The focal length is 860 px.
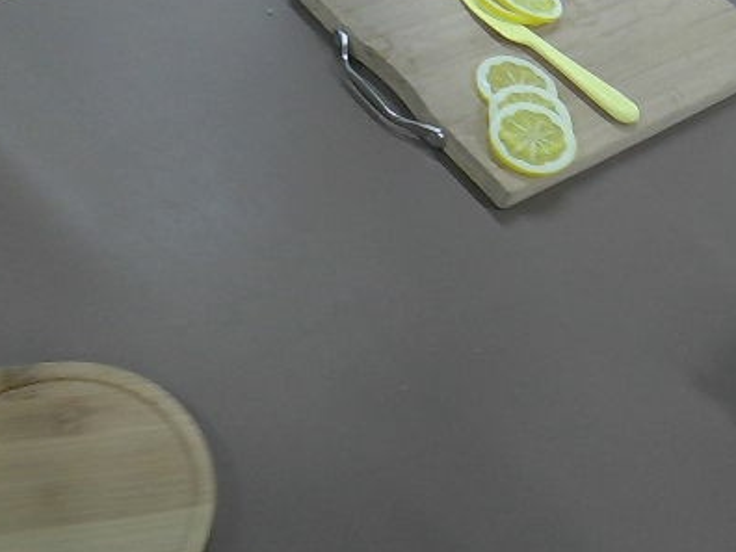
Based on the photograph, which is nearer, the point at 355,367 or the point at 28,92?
the point at 355,367

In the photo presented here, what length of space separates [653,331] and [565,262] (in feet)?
0.218

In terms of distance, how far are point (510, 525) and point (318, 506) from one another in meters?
0.094

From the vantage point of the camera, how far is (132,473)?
0.386 m

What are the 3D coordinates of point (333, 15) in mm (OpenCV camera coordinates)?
(-23, -177, 607)

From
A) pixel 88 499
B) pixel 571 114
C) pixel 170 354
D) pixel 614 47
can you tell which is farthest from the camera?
pixel 614 47

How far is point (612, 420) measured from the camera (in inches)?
18.22

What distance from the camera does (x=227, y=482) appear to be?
0.400 meters

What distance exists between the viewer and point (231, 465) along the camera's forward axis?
15.97 inches

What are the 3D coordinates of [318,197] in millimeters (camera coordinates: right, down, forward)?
(-29, -46, 521)

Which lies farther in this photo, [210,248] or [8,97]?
[8,97]

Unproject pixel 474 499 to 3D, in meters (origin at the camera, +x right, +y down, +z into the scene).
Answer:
(0.053, 0.110, 0.418)

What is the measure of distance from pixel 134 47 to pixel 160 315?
0.209 m

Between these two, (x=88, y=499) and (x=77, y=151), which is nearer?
(x=88, y=499)

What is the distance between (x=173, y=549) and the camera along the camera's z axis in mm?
367

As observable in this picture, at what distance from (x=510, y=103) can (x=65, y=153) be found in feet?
0.907

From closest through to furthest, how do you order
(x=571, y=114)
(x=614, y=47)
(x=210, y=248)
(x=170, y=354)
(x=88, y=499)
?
(x=88, y=499) → (x=170, y=354) → (x=210, y=248) → (x=571, y=114) → (x=614, y=47)

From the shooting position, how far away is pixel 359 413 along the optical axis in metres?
0.436

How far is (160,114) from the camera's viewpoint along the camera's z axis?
21.18 inches

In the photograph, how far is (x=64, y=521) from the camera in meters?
0.366

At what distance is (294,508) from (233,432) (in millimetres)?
48

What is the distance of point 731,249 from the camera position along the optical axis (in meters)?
0.565

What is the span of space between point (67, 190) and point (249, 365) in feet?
0.485
